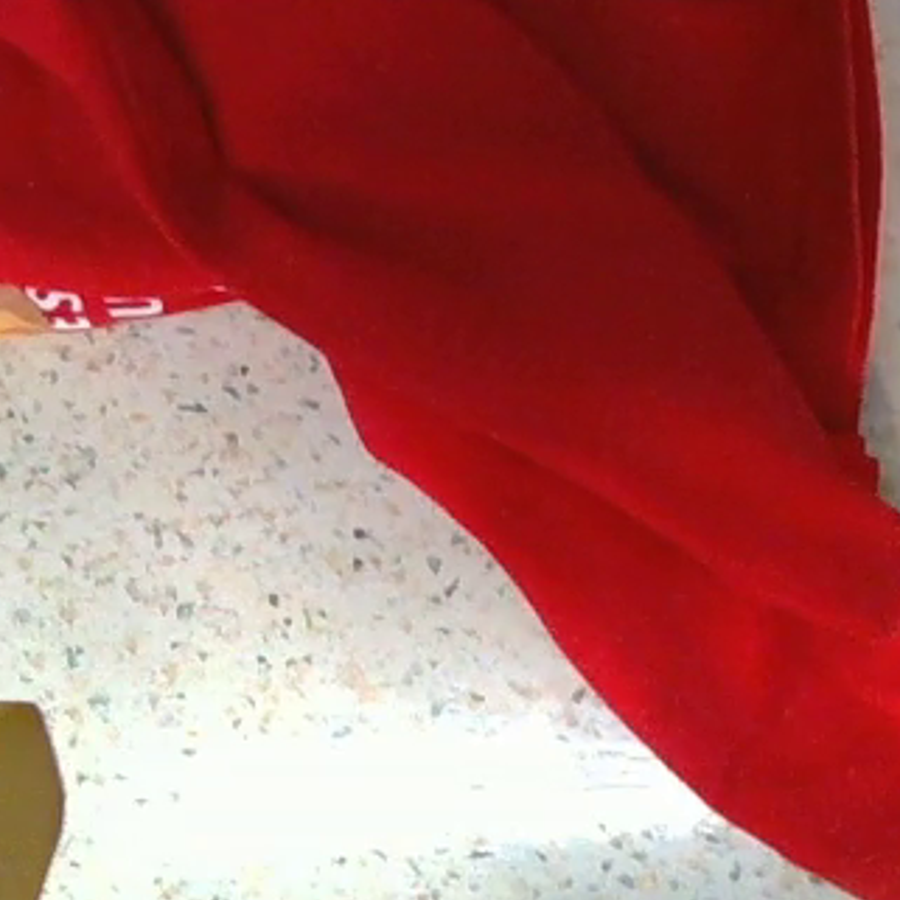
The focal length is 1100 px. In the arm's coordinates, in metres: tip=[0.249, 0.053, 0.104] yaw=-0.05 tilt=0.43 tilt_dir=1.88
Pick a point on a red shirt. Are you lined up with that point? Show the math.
Red shirt: pixel (489, 172)
Going straight down, the gripper lands at: (638, 551)
Offset right in the image ~ -0.020 m
Offset up in the image ~ 0.056 m
Image right, in the arm's axes = (cos(yaw), sin(yaw)) = (cos(-0.05), sin(-0.05)) = (0.999, -0.050)
Image up, in the arm's axes = (-sin(yaw), cos(yaw)) = (0.050, 0.999)
Move = offset right * image right + offset up * image up = -0.020 * (0.999, -0.050) + 0.056 * (0.050, 0.999) = (-0.017, 0.057) m
Target = tip + move = (0.249, 0.053) + (-0.017, 0.057) = (0.232, 0.110) m
Distance to move = sqrt((-0.017)**2 + 0.057**2) = 0.059 m
Lined up (within 0.02 m)? 0.059 >= 0.02, so no
